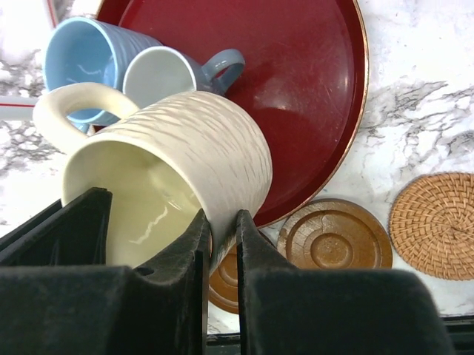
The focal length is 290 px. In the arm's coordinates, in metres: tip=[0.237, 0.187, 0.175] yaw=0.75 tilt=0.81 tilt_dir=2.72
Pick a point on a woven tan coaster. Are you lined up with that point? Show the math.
Woven tan coaster: pixel (432, 216)
Where the gripper would land if it went straight down: (227, 217)
Offset right in the image: about 0.124 m
Offset up in the image: about -0.031 m
Image right, in the arm's axes = (cos(yaw), sin(yaw)) = (cos(0.75), sin(0.75)) = (0.732, 0.682)
Image up, in the arm's axes = (-sin(yaw), cos(yaw)) = (-0.682, 0.732)
Move = offset right * image right + offset up * image up = 0.124 * (0.732, 0.682) + (-0.031) * (-0.682, 0.732) = (0.112, 0.062) m
New position = tip + move = (0.237, 0.187) + (0.112, 0.062) = (0.349, 0.249) m
Distance to move = sqrt(0.112^2 + 0.062^2) = 0.128 m
Lined up (within 0.02 m)? 0.128 >= 0.02, so no
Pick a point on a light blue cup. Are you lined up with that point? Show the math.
Light blue cup: pixel (87, 49)
Where the gripper would land if it went straight down: (227, 217)
Offset right in the image: about -0.193 m
Offset up in the image: about 0.132 m
Image right, in the arm's axes = (cos(yaw), sin(yaw)) = (cos(0.75), sin(0.75)) = (0.732, 0.682)
Image up, in the arm's axes = (-sin(yaw), cos(yaw)) = (-0.682, 0.732)
Move = offset right * image right + offset up * image up = -0.193 * (0.732, 0.682) + 0.132 * (-0.682, 0.732) = (-0.231, -0.035) m
New position = tip + move = (0.237, 0.187) + (-0.231, -0.035) = (0.006, 0.152) m
Distance to move = sqrt((-0.231)^2 + (-0.035)^2) = 0.234 m
Lined up (within 0.02 m)? 0.234 >= 0.02, so no
